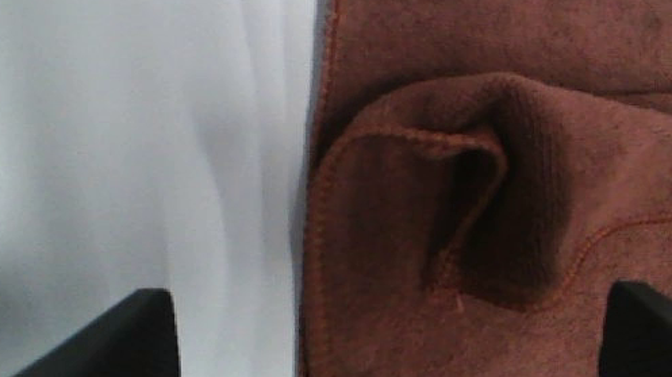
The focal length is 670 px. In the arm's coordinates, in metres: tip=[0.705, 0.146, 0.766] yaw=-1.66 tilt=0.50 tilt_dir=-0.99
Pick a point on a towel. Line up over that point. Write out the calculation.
Towel: at (555, 120)
Spot straight below the gripper: (317, 283)
Offset right in the picture ~ 0.048 m
Offset up in the picture ~ 0.038 m
Picture right, in the arm's axes = (cos(yaw), sin(yaw)) = (cos(-1.66), sin(-1.66)) = (-0.089, -0.996)
Picture up, in the arm's axes = (-sin(yaw), cos(yaw)) = (0.996, -0.089)
Move = offset right * picture right + offset up * picture up = 0.048 * (-0.089, -0.996) + 0.038 * (0.996, -0.089) = (0.034, -0.051) m
Goal = tip + move = (0.705, 0.146) + (0.034, -0.051) = (0.739, 0.095) m
Length of the move = sqrt(0.034**2 + (-0.051)**2) = 0.061 m
Lined up before moving (within 0.02 m)? 0.061 >= 0.02, so no
